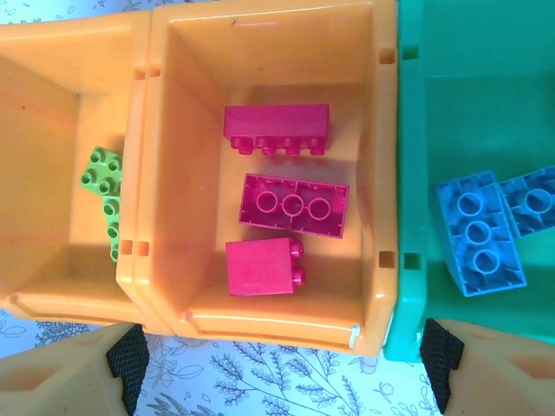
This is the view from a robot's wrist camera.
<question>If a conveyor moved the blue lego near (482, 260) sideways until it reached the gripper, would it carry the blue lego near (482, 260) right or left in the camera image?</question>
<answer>left</answer>
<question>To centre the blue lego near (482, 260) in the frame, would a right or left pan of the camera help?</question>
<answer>right</answer>
